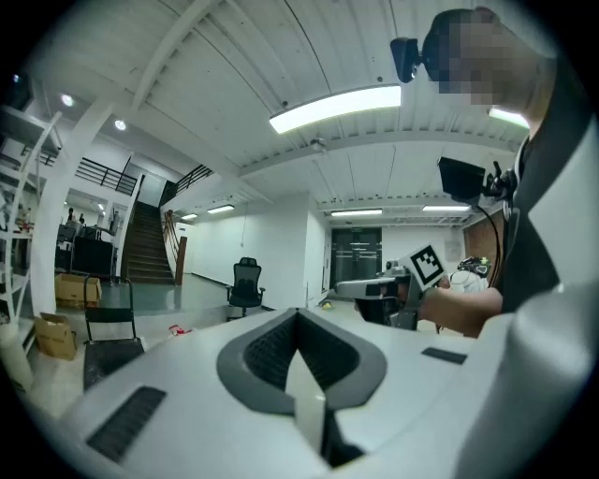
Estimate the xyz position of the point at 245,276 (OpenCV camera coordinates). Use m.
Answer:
(-0.958, 0.688, 2.516)

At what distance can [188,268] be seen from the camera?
4.94 m

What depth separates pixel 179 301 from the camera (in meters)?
2.00

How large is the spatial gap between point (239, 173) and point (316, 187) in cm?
167.6

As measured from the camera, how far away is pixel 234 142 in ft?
6.04

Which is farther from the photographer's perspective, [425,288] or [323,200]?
[323,200]

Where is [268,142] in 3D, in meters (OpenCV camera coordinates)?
(-0.433, -1.460, 1.863)

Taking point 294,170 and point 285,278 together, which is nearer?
point 294,170

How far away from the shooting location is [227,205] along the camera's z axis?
354.8 cm

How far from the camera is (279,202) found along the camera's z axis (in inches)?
140.55

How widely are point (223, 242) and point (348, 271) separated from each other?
449.1 centimetres

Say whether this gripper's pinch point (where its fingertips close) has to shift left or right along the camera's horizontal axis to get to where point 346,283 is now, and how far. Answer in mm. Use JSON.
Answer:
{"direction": "right", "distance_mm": 78}

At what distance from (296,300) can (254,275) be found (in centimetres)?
107.9

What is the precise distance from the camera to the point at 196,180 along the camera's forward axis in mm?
3842

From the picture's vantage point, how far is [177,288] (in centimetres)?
269.3

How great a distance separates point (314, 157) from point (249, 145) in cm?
104.6

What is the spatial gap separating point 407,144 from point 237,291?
348.3 centimetres

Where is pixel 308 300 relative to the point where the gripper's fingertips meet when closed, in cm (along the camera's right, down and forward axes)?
(25.6, 137.5, 303.6)

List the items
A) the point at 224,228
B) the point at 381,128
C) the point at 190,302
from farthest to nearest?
the point at 224,228
the point at 190,302
the point at 381,128

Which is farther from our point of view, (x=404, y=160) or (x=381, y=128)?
(x=404, y=160)

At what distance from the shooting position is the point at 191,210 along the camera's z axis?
4.98m

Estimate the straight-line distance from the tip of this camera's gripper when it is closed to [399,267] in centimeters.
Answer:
20.3

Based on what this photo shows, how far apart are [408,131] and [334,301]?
4346mm

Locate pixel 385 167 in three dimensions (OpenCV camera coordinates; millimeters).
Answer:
(1565, -1279, 2126)

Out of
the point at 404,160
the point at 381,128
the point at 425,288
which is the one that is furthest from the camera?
the point at 404,160

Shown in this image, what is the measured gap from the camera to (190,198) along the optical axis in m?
3.49

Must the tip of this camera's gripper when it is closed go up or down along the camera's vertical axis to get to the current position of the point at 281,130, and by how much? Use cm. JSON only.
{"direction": "up", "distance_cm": 116.3}
